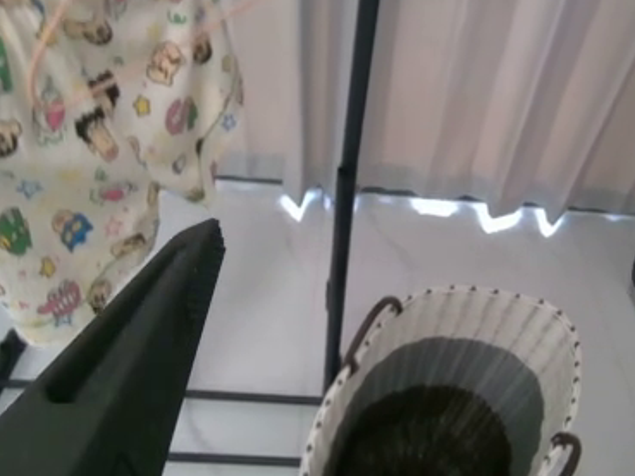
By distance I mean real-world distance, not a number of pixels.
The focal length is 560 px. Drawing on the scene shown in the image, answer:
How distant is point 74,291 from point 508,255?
1.17 meters

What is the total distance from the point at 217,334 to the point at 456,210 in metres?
0.76

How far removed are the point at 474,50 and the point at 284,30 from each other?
0.43 m

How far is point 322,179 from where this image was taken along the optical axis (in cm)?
158.8

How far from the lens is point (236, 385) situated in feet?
4.17

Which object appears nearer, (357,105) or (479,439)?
(357,105)

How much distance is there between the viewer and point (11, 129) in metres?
0.54

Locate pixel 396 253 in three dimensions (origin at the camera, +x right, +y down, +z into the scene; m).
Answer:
(0.220, 0.041, 1.524)

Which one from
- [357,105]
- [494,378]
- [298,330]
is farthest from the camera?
[298,330]

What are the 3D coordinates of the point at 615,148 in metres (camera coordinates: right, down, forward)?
(0.787, -0.239, 1.391)

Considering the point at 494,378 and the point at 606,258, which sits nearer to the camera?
the point at 494,378

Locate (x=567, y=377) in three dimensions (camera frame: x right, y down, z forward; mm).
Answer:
(398, 223, 847)

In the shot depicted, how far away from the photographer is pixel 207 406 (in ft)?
4.07

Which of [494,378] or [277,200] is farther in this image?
[277,200]

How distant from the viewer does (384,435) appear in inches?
44.27

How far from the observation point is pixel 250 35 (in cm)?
127.3

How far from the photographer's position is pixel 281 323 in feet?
4.51

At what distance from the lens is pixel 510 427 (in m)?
1.04

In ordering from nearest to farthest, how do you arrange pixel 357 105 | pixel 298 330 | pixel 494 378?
pixel 357 105, pixel 494 378, pixel 298 330

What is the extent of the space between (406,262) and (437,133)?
35.5 centimetres

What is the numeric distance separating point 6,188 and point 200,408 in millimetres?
780

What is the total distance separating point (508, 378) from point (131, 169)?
29.74 inches

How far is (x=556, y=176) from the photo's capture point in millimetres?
1479
